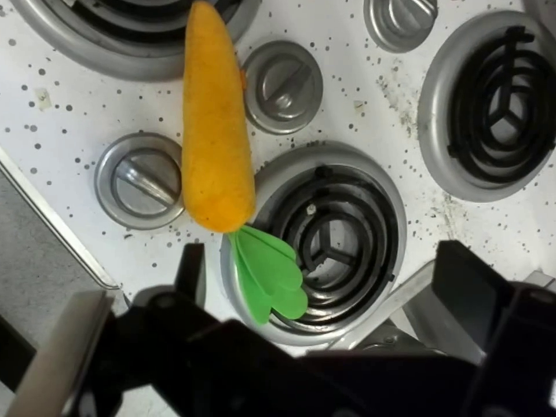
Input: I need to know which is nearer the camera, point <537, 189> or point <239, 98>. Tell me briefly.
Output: Point <239, 98> is nearer.
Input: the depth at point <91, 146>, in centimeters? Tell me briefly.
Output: I'd estimate 21.5 centimetres.
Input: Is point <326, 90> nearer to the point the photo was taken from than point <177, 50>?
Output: No.
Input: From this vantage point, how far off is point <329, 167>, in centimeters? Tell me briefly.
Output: About 27.0 centimetres.
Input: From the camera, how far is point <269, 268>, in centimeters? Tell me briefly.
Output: I'd say 24.9 centimetres.
